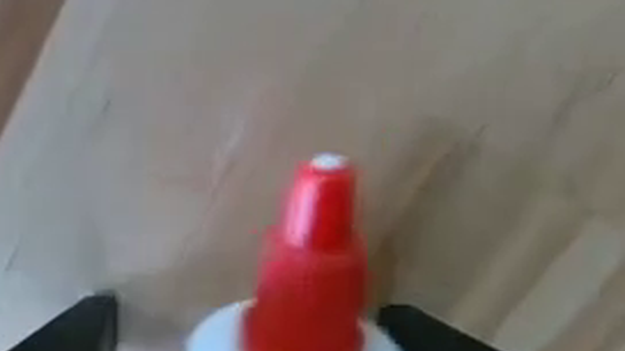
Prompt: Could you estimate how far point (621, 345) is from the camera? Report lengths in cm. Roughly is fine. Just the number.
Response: 12

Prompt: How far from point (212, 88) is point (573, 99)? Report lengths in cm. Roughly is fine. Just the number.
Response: 5

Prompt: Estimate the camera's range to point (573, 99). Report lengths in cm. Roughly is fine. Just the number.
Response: 10

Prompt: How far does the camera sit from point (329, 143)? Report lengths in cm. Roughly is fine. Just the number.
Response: 10

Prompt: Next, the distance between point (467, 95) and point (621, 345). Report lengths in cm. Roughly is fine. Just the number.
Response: 5

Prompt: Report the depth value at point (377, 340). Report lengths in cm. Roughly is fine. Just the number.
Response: 9

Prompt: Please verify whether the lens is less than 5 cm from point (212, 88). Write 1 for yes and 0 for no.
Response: 0

